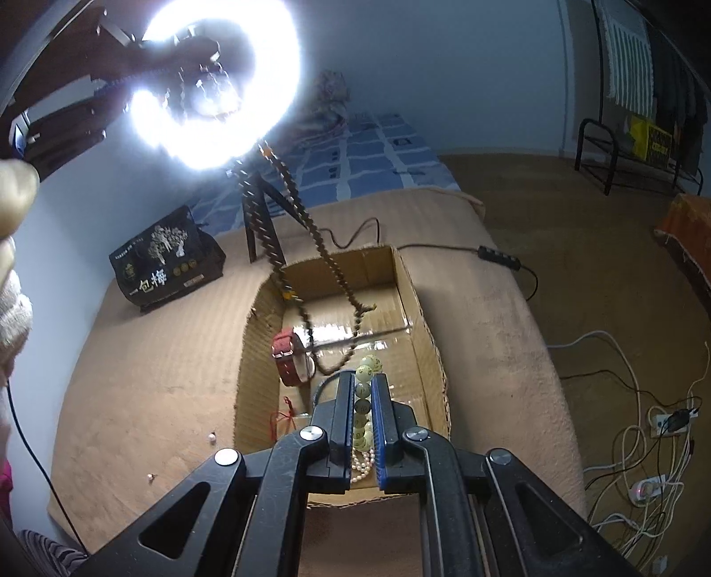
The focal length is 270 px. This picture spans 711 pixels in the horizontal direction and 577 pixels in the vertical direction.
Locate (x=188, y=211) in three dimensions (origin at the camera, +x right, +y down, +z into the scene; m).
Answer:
(-0.296, -0.170, 0.389)

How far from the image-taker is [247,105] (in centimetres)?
24.2

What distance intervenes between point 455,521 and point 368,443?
0.08 meters

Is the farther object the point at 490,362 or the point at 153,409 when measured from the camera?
the point at 153,409

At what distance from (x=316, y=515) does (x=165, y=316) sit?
449 millimetres

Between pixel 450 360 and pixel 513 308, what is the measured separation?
0.11 meters

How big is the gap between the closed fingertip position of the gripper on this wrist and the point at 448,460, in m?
0.07

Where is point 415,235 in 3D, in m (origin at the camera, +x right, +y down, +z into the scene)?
(0.093, -0.119, 0.423)

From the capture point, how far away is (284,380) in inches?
9.96

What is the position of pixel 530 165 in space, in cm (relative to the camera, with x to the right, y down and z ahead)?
(102.8, -85.4, 122.4)

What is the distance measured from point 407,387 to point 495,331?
123 millimetres

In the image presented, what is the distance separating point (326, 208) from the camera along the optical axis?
1.766 ft

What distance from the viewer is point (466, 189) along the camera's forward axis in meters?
1.13

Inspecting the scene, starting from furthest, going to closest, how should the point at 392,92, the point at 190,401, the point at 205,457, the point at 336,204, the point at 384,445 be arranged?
the point at 392,92 > the point at 336,204 > the point at 190,401 > the point at 205,457 > the point at 384,445

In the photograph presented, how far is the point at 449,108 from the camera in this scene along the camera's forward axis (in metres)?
1.20

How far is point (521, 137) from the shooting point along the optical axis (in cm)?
126.6

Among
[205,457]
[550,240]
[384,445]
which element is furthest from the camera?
[550,240]

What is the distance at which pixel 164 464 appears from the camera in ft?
0.80

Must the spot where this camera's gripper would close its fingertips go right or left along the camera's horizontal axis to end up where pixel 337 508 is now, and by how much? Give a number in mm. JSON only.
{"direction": "left", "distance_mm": 20}

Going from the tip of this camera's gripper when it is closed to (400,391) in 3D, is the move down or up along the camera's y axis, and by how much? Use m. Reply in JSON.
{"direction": "down", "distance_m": 0.046}

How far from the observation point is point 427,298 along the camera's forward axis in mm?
337

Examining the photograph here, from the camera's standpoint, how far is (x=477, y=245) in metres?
0.39

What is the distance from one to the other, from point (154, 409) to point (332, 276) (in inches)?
13.11

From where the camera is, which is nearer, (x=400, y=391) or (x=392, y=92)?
(x=400, y=391)

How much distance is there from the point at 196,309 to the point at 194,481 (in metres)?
0.45

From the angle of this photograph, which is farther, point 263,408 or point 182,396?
point 182,396

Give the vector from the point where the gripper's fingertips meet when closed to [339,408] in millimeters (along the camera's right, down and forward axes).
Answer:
(-7, -2, -40)
